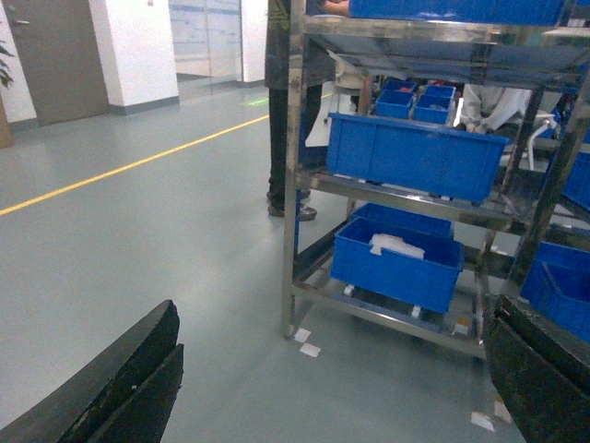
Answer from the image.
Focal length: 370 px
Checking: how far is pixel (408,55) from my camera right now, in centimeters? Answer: 106.7 cm.
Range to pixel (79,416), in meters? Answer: 0.066 m.
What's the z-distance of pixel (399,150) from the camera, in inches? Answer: 40.6 in.
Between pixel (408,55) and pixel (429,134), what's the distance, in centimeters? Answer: 26.3 cm.
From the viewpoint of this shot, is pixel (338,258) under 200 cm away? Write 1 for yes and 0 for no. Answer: 1
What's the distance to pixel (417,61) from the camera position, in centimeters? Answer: 114.5 cm.
